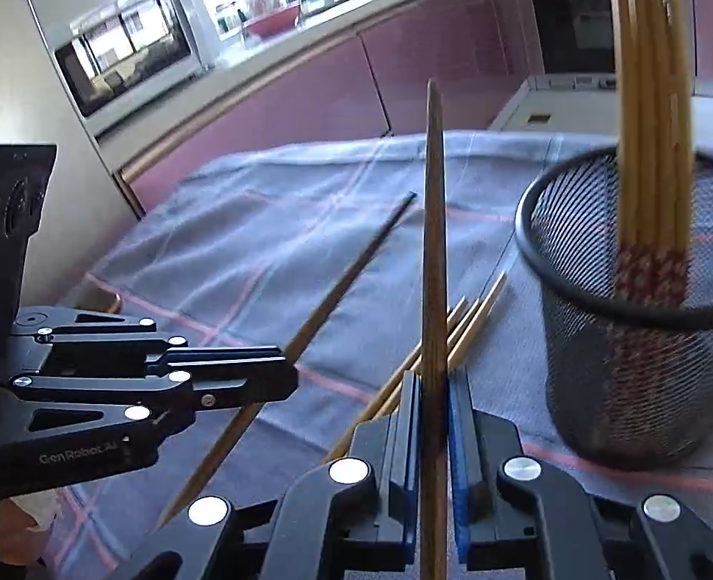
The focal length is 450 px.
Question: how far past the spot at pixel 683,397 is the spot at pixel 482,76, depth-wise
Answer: Depth difference is 159.2 cm.

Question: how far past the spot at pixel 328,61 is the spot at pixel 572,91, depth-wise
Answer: Depth difference is 103.5 cm.

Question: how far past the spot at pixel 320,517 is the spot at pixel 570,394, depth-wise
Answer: Depth difference is 8.0 cm.

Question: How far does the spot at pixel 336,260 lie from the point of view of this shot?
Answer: Roughly 31.3 cm from the viewpoint.

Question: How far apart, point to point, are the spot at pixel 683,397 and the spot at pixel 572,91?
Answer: approx 240.9 cm

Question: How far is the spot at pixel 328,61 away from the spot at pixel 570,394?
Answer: It comes to 101.9 cm.

